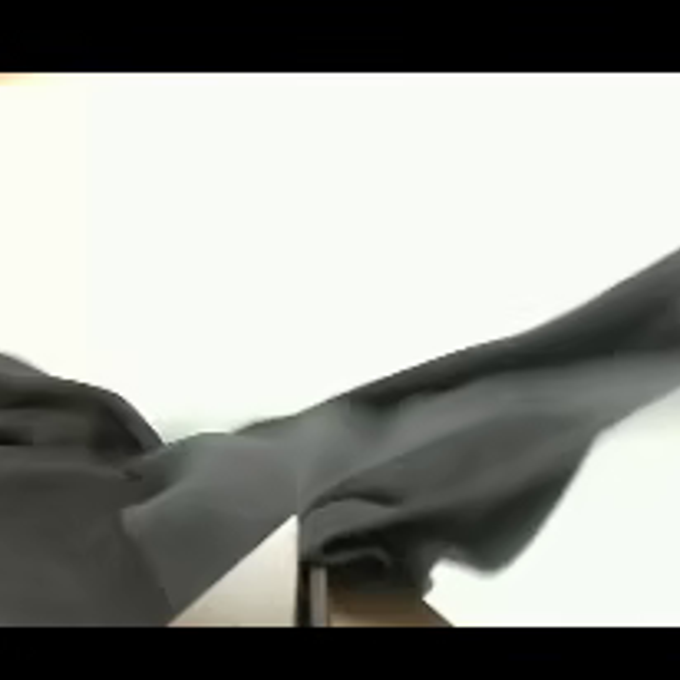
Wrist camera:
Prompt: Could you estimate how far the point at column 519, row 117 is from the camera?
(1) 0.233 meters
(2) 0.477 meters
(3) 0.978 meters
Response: (2)

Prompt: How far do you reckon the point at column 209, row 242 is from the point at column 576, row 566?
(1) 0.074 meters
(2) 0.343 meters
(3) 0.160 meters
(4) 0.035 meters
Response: (2)

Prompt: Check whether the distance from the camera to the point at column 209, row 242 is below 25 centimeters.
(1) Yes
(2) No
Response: (2)

